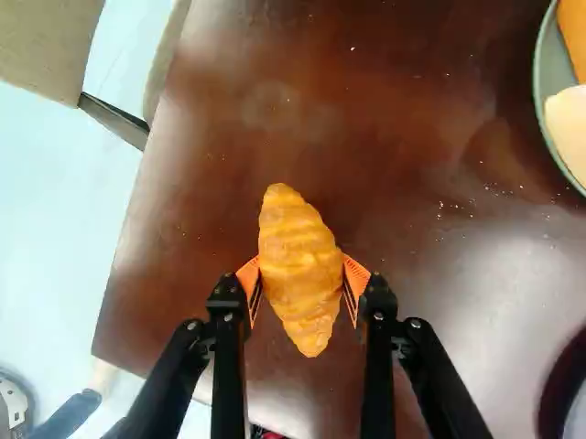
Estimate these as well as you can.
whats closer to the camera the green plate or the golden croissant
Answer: the golden croissant
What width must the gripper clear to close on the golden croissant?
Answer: 6 centimeters
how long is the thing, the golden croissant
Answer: 13 centimeters
